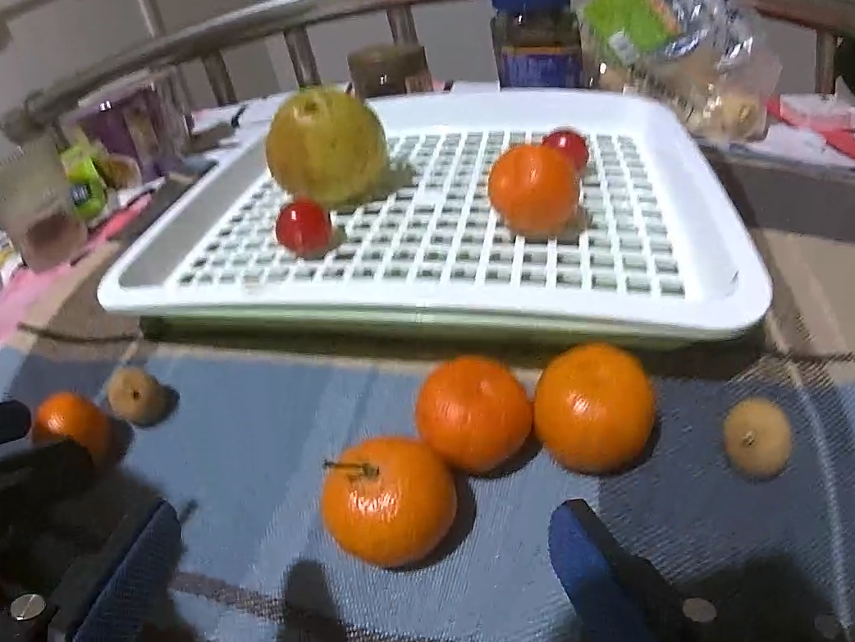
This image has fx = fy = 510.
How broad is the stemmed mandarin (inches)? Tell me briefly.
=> Around 1.5 inches across.
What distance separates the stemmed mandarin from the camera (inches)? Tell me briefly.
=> Approximately 5.2 inches.
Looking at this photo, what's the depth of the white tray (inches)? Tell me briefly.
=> Looks like 6.2 inches.
